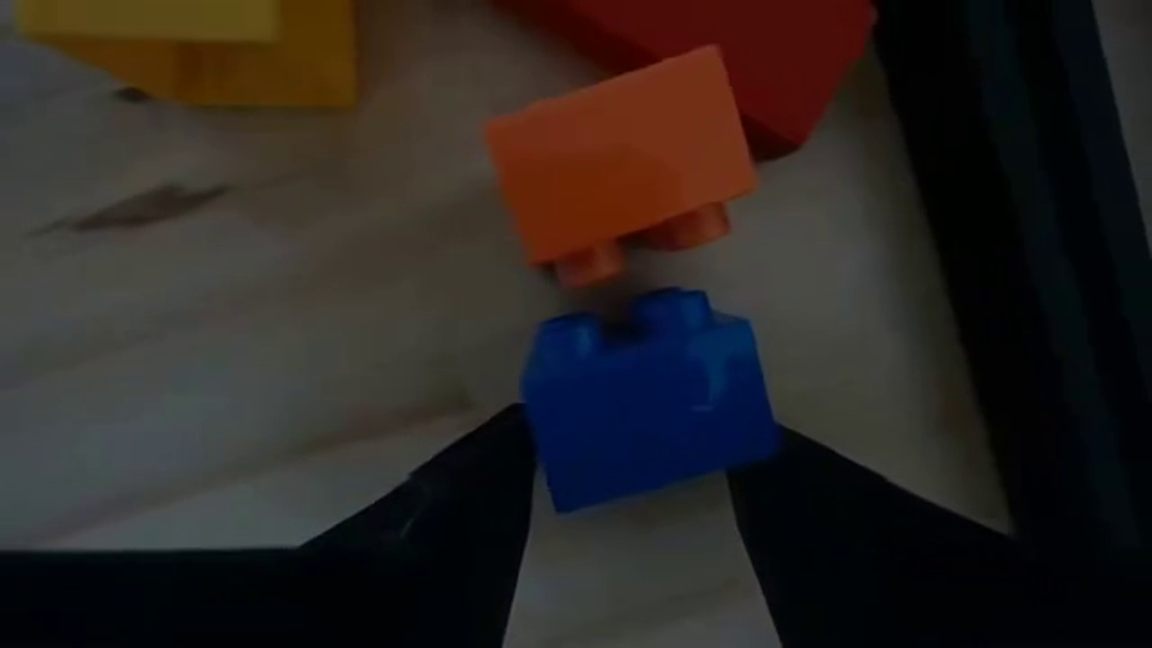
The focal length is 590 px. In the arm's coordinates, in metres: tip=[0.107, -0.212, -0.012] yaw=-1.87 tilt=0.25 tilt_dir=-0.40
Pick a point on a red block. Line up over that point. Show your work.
Red block: pixel (780, 69)
Where the gripper would land: (638, 426)
Gap right in the image ≈ 0.019 m
Gap up in the image ≈ 0.059 m
Image right, in the arm's axes = (cos(yaw), sin(yaw)) = (cos(-1.87), sin(-1.87)) = (-0.295, -0.956)
Image up, in the arm's axes = (-sin(yaw), cos(yaw)) = (0.956, -0.295)
Move = gap right * image right + gap up * image up = 0.019 * (-0.295, -0.956) + 0.059 * (0.956, -0.295) = (0.051, -0.036) m
New position = tip + move = (0.107, -0.212) + (0.051, -0.036) = (0.158, -0.248) m
Distance to move = sqrt(0.051^2 + (-0.036)^2) = 0.062 m
Lined up to begin with (within 0.02 m)? 0.062 >= 0.02, so no
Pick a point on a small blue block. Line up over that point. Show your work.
Small blue block: pixel (648, 413)
Where the gripper would land: (638, 426)
Gap right in the image ≈ -0.002 m
Gap up in the image ≈ 0.010 m
Image right, in the arm's axes = (cos(yaw), sin(yaw)) = (cos(-1.87), sin(-1.87)) = (-0.295, -0.956)
Image up, in the arm's axes = (-sin(yaw), cos(yaw)) = (0.956, -0.295)
Move = gap right * image right + gap up * image up = -0.002 * (-0.295, -0.956) + 0.010 * (0.956, -0.295) = (0.010, -0.001) m
New position = tip + move = (0.107, -0.212) + (0.010, -0.001) = (0.117, -0.213) m
Distance to move = sqrt(0.010^2 + (-0.001)^2) = 0.010 m
Lined up to begin with (within 0.02 m)? 0.010 < 0.02, so yes
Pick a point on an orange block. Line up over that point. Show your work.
Orange block: pixel (621, 159)
Where the gripper would land: (638, 426)
Gap right in the image ≈ -0.006 m
Gap up in the image ≈ 0.043 m
Image right, in the arm's axes = (cos(yaw), sin(yaw)) = (cos(-1.87), sin(-1.87)) = (-0.295, -0.956)
Image up, in the arm's axes = (-sin(yaw), cos(yaw)) = (0.956, -0.295)
Move = gap right * image right + gap up * image up = -0.006 * (-0.295, -0.956) + 0.043 * (0.956, -0.295) = (0.043, -0.007) m
New position = tip + move = (0.107, -0.212) + (0.043, -0.007) = (0.150, -0.219) m
Distance to move = sqrt(0.043^2 + (-0.007)^2) = 0.044 m
Lined up to begin with (within 0.02 m)? 0.044 >= 0.02, so no
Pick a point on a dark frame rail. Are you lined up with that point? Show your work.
Dark frame rail: pixel (1008, 270)
Where the gripper would land: (638, 426)
Gap right in the image ≈ 0.060 m
Gap up in the image ≈ 0.029 m
Image right, in the arm's axes = (cos(yaw), sin(yaw)) = (cos(-1.87), sin(-1.87)) = (-0.295, -0.956)
Image up, in the arm's axes = (-sin(yaw), cos(yaw)) = (0.956, -0.295)
Move = gap right * image right + gap up * image up = 0.060 * (-0.295, -0.956) + 0.029 * (0.956, -0.295) = (0.010, -0.066) m
New position = tip + move = (0.107, -0.212) + (0.010, -0.066) = (0.117, -0.278) m
Distance to move = sqrt(0.010^2 + (-0.066)^2) = 0.067 m
Lined up (within 0.02 m)? 0.067 >= 0.02, so no
